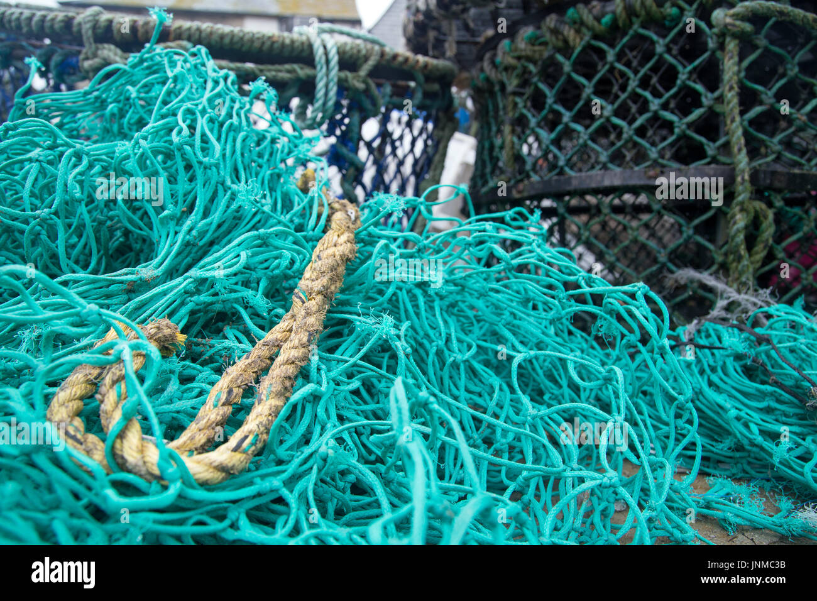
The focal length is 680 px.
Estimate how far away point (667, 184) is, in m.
1.073
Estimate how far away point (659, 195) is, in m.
1.083
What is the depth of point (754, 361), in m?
0.899
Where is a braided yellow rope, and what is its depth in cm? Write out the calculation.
Position in the image: (229, 383)
Edges: (98, 462), (356, 249)
Span in the image = sqrt((356 - 98)^2 + (462 - 249)^2) = 335 px
Physical span ≈ 30.9 cm
Distance from the camera = focal length * physical span / span in the image = 680 * 30.9 / 335 = 62.7 cm
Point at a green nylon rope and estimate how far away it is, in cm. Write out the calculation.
Position in the image: (327, 70)
Edges: (311, 128), (339, 25)
Span in the image = sqrt((339 - 311)^2 + (128 - 25)^2) = 107 px
Physical span ≈ 18.7 cm
Distance from the camera = focal length * physical span / span in the image = 680 * 18.7 / 107 = 118.8 cm
